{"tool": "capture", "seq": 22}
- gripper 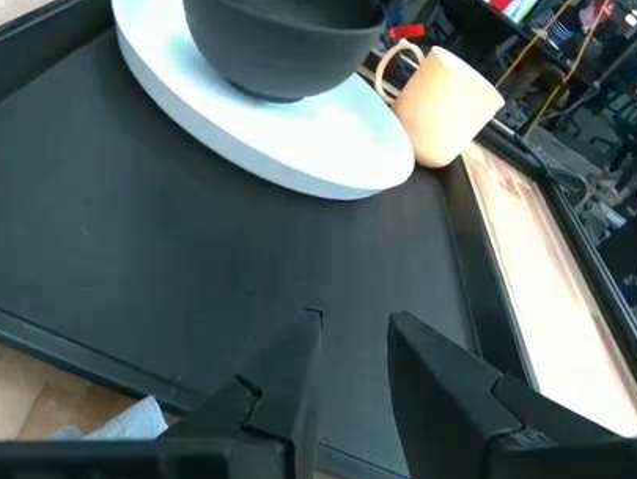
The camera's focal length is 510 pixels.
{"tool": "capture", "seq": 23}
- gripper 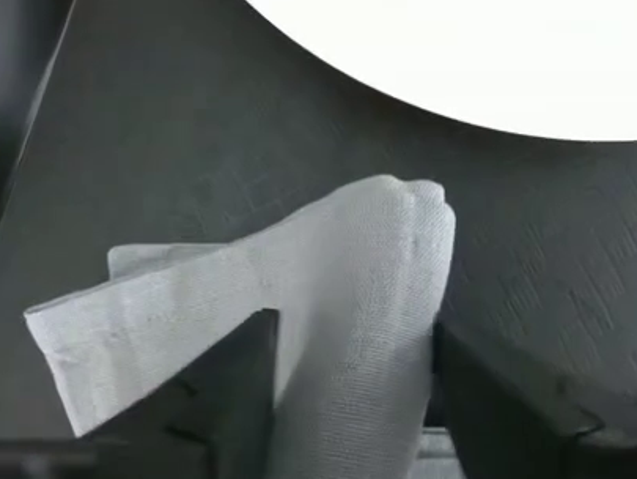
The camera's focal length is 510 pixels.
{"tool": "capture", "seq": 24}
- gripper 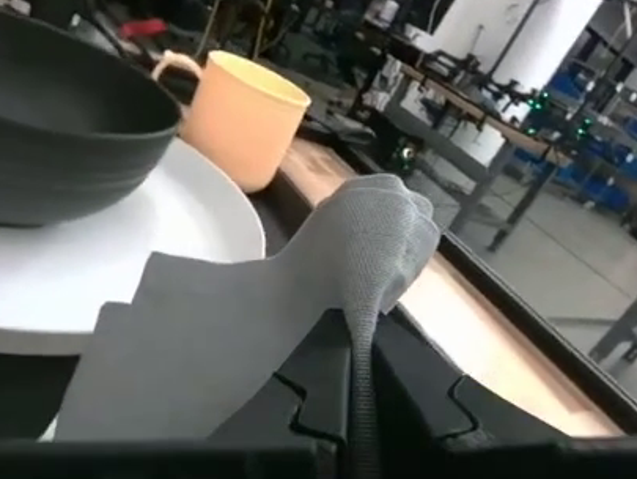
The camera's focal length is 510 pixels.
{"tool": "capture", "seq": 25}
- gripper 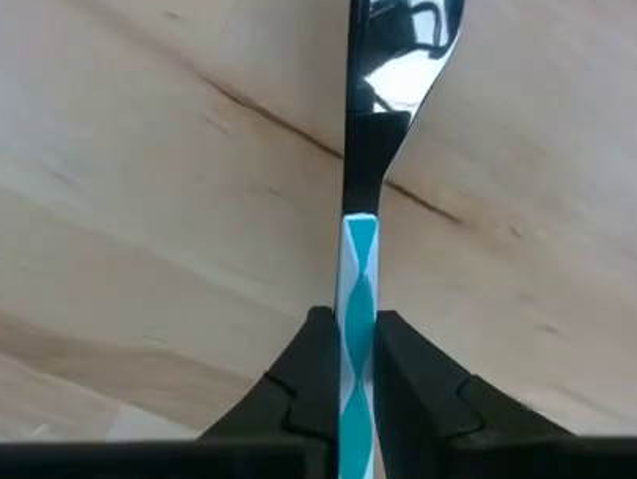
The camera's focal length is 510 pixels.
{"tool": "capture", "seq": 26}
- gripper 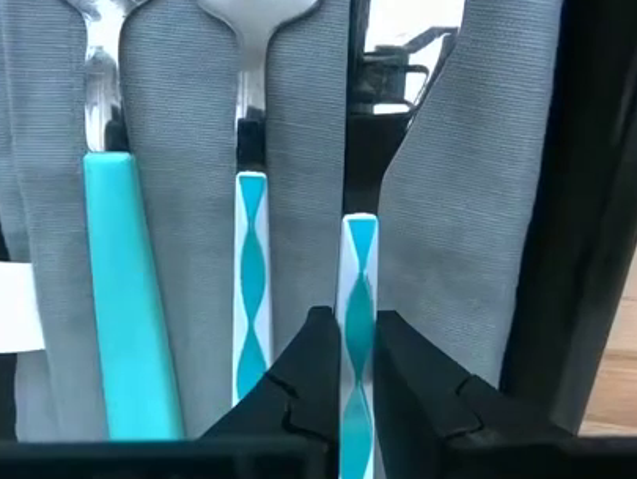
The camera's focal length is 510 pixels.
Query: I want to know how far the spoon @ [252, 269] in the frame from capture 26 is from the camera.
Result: 123 millimetres
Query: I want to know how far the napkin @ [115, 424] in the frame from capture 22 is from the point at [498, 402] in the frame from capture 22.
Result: 134 millimetres
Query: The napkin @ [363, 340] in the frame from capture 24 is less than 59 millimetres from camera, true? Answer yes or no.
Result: no
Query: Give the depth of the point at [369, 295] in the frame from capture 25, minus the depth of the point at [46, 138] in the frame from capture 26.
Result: -23 millimetres
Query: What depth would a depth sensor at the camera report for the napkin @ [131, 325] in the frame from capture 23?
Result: 143 millimetres
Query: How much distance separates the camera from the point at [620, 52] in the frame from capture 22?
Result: 3646 millimetres
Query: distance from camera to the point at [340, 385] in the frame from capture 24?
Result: 73 millimetres
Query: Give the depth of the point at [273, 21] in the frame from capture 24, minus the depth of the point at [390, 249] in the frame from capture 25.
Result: 3663 millimetres
